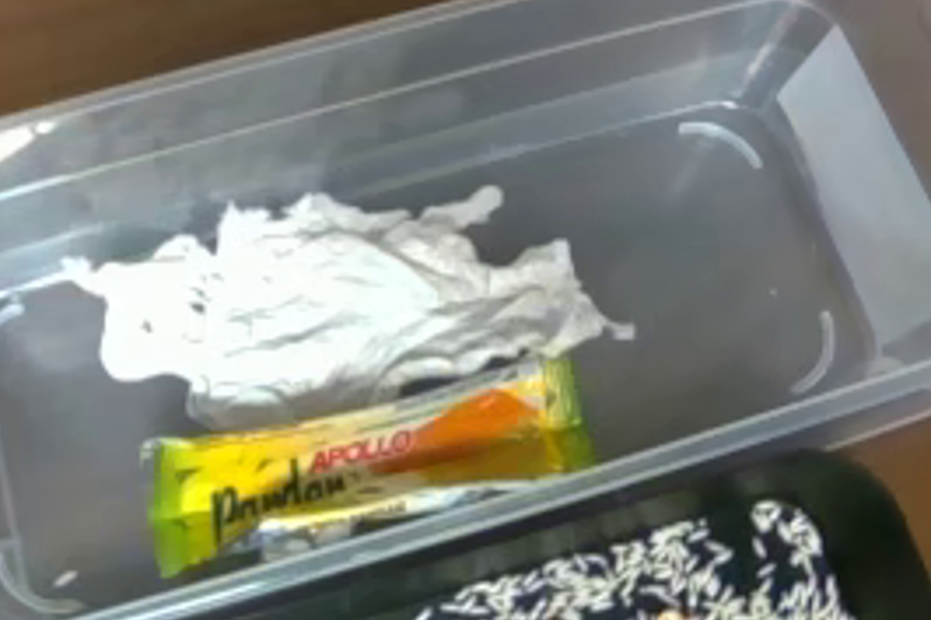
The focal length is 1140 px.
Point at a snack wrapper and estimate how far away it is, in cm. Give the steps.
Pixel: (264, 488)
Endpoints: (153, 508), (577, 416)
Span in pixels = √((577 - 153)² + (508 - 416)²) = 434 px
Actual span ≈ 13.3 cm
Depth = focal length × actual span / span in pixels = 1140 × 13.3 / 434 = 34.9 cm
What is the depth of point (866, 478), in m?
0.354
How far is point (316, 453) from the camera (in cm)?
34.4
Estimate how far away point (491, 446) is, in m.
0.352
